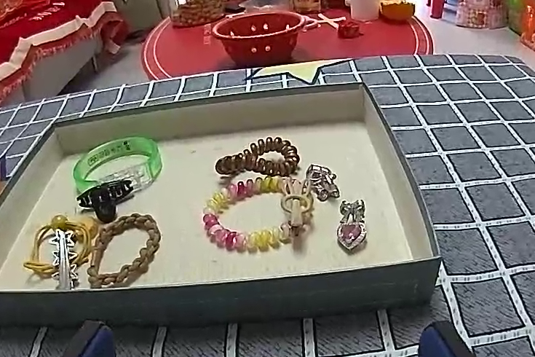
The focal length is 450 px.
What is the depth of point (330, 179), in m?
0.307
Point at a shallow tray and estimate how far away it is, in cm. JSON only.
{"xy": [234, 296], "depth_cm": 21.8}
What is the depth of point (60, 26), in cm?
165.4
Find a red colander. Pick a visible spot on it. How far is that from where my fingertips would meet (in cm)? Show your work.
Where the fingertips would meet: pixel (269, 333), depth ~ 12.9 cm
Red colander: pixel (259, 39), depth ~ 76.9 cm
Forward = object depth - fingertip depth = 76.9 - 12.9 = 64.0 cm
Right of the fingertips ~ -1.1 cm
Down from the fingertips ~ -34.4 cm
Distance = sqrt(forward**2 + right**2 + down**2) = sqrt(64.0**2 + (-1.1)**2 + (-34.4)**2) = 72.7 cm
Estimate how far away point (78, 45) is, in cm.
187.0
